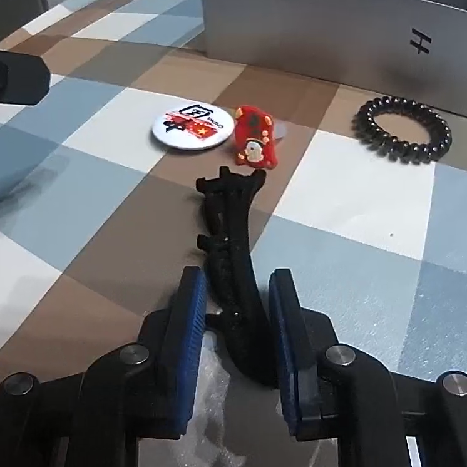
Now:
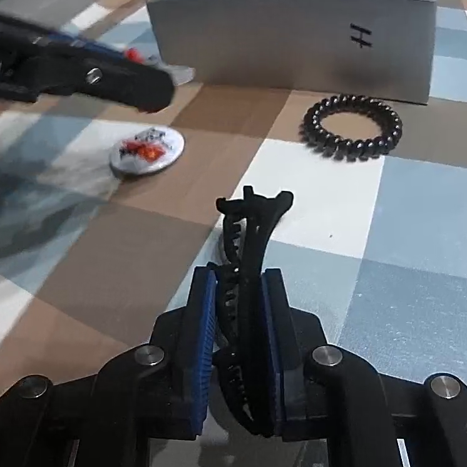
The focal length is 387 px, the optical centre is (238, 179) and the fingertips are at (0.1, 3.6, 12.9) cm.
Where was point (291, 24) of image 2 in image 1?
[352, 18]
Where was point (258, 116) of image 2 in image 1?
[307, 105]
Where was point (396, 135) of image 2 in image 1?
[447, 143]
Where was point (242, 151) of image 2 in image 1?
[294, 140]
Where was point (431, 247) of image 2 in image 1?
out of view
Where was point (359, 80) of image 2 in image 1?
[408, 84]
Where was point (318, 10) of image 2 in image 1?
[378, 9]
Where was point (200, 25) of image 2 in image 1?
[253, 4]
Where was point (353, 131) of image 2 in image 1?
[407, 133]
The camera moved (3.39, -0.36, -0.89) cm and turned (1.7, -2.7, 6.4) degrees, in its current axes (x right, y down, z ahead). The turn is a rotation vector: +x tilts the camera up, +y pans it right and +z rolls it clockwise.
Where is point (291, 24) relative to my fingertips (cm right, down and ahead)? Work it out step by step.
In image 1: (352, 18)
Lens distortion: too large to triangulate
Depth by eye ≈ 20.8 cm
Right of the camera ≈ 3.0 cm
Down from the camera ≈ -8.9 cm
From the fingertips = (right, down, depth) - fingertips = (3.0, -8.9, 20.8) - (0.1, 3.6, 12.9) = (2.9, -12.5, 7.9) cm
Is that point where the fingertips would close? no
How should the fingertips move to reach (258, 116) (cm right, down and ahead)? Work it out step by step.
In image 1: (307, 105)
Lens distortion: small
Corrected for the turn = (307, 105) rotated by (-1.7, 2.7, -6.4) degrees = (317, 108)
Shift in x = 317 - 258 = 59 px
Pixels from centre = 317 - 238 = 79 px
Depth = (focal length × move right - pixels from centre × move ahead) / shift = (387 × 3.39 - 79 × (-0.89)) / 59 = (1311.93 - (-70.31)) / 59 = 1382.24 / 59 = 23.4 cm
Right of the camera = (x - centre x) × depth / focal length = (258 - 238) × 23.4 / 387 = 1.2 cm
Down from the camera = (y - centre y) × depth / focal length = (116 - 179) × 23.4 / 387 = -3.8 cm
From the fingertips = (right, down, depth) - fingertips = (1.2, -3.8, 23.4) - (0.1, 3.6, 12.9) = (1.1, -7.4, 10.5) cm
Is that point where the fingertips would close? no
